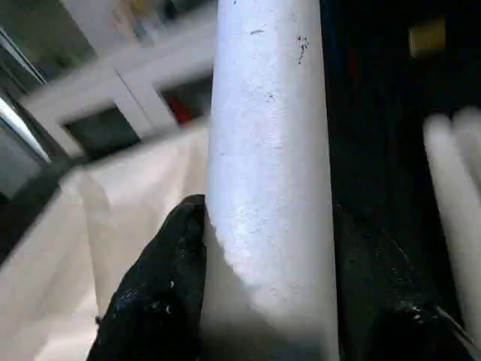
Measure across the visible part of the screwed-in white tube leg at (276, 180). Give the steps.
Real size ≈ 3.6 cm
Edges: (209, 180), (329, 180)
Apparent size = 329 - 209 = 120 px
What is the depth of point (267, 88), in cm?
9.0
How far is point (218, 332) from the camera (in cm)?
7.7
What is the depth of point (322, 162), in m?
0.088
